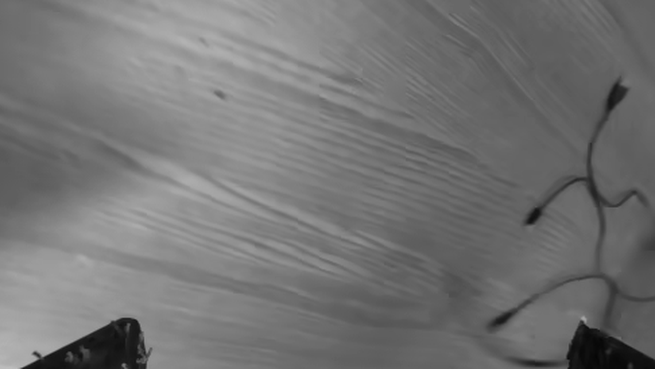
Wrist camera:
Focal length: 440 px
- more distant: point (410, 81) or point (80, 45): point (410, 81)
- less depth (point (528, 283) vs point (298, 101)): point (298, 101)
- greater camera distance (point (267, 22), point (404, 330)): point (404, 330)
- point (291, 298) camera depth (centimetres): 40
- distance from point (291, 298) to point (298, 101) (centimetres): 17
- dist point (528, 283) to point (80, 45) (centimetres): 57
